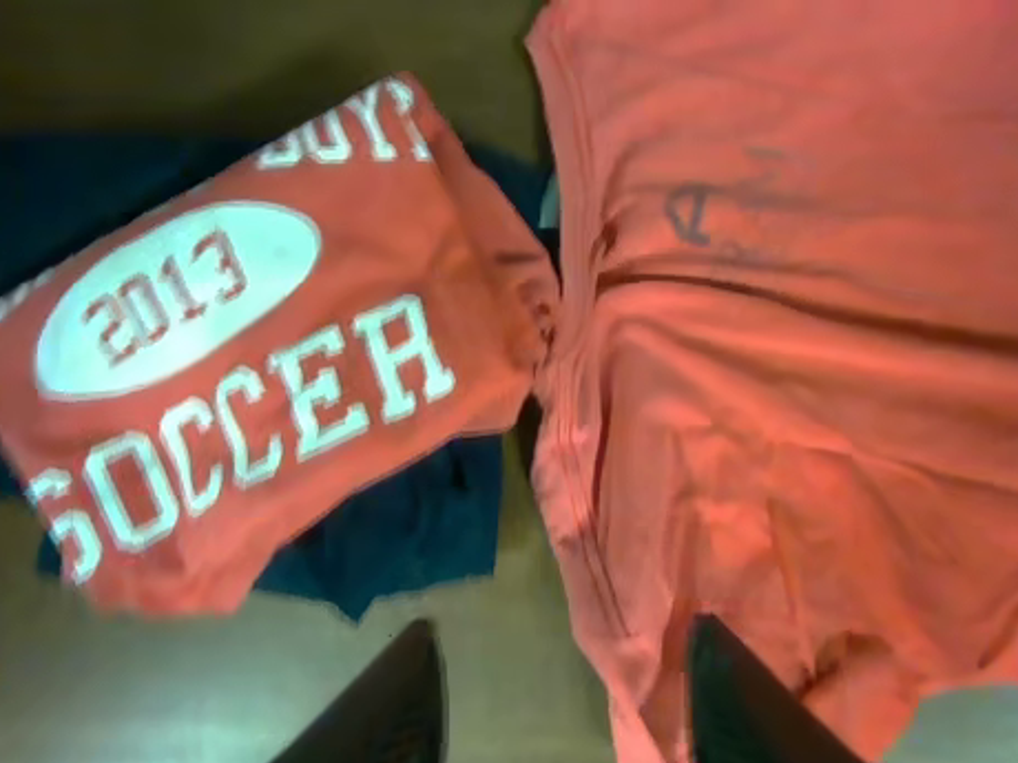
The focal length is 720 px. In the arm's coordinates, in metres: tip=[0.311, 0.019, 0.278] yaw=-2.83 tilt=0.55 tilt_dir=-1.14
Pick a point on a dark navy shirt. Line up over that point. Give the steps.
Dark navy shirt: at (414, 520)
Where the gripper would land: (608, 512)
Gap right in the image ~ -0.090 m
Gap up in the image ~ -0.002 m
Image right, in the arm's axes = (cos(yaw), sin(yaw)) = (cos(-2.83), sin(-2.83)) = (-0.952, -0.307)
Image up, in the arm's axes = (-sin(yaw), cos(yaw)) = (0.307, -0.952)
Move = gap right * image right + gap up * image up = -0.090 * (-0.952, -0.307) + (-0.002) * (0.307, -0.952) = (0.085, 0.030) m
New position = tip + move = (0.311, 0.019) + (0.085, 0.030) = (0.396, 0.049) m
Distance to move = sqrt(0.085**2 + 0.030**2) = 0.090 m
Lined up already (within 0.02 m)? 0.090 >= 0.02, so no
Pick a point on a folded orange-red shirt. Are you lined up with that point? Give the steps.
Folded orange-red shirt: at (240, 379)
Where the gripper would land: (608, 512)
Gap right in the image ~ -0.161 m
Gap up in the image ~ 0.062 m
Image right, in the arm's axes = (cos(yaw), sin(yaw)) = (cos(-2.83), sin(-2.83)) = (-0.952, -0.307)
Image up, in the arm's axes = (-sin(yaw), cos(yaw)) = (0.307, -0.952)
Move = gap right * image right + gap up * image up = -0.161 * (-0.952, -0.307) + 0.062 * (0.307, -0.952) = (0.172, -0.010) m
New position = tip + move = (0.311, 0.019) + (0.172, -0.010) = (0.483, 0.009) m
Distance to move = sqrt(0.172**2 + (-0.010)**2) = 0.172 m
Lined up (within 0.02 m)? 0.172 >= 0.02, so no
